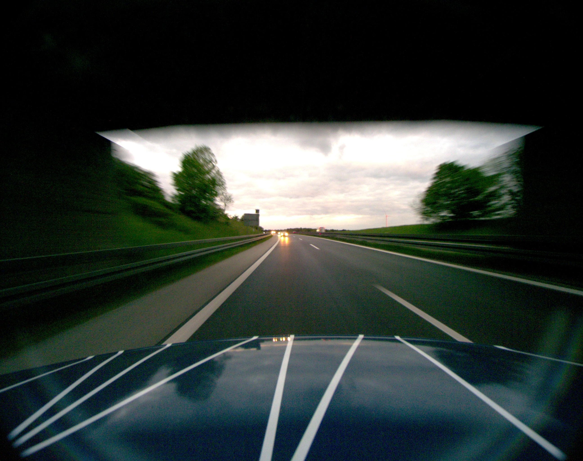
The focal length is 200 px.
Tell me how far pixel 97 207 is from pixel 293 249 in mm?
13275

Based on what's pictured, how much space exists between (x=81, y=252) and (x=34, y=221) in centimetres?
156

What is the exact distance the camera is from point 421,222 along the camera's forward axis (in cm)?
4615

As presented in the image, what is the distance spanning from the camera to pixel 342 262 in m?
10.0

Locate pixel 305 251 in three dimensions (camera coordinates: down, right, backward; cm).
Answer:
(140, 95, -1502)

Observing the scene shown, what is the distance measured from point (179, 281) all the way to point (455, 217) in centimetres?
3747

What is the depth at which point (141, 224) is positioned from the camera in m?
14.6

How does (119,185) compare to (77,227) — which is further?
(119,185)

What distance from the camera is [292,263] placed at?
1045 centimetres

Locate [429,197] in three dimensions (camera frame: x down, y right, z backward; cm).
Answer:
(-580, 2266, -3401)

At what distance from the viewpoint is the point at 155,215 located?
54.7 feet

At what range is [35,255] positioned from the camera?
5635mm

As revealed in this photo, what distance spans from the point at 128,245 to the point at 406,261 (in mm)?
14102

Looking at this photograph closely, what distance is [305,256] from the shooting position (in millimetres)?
12646

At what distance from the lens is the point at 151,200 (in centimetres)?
1997

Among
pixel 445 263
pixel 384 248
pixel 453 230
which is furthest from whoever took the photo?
pixel 453 230

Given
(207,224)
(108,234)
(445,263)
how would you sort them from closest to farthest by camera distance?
(108,234)
(445,263)
(207,224)

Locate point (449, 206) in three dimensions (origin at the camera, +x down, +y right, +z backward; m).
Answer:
(-3.90, 23.44, -30.68)

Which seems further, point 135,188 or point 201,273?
point 135,188

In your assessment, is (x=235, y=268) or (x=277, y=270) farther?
(x=235, y=268)

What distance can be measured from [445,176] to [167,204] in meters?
40.2

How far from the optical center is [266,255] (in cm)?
1404

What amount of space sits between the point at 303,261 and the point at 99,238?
8489 millimetres
